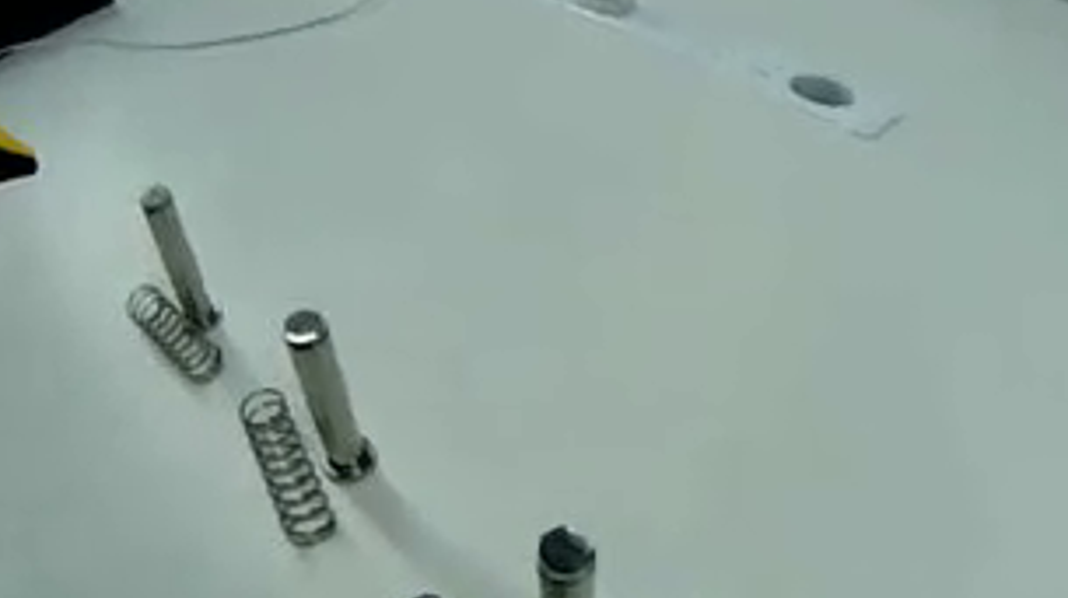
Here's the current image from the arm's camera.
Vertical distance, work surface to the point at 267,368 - 0.00 m
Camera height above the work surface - 0.18 m
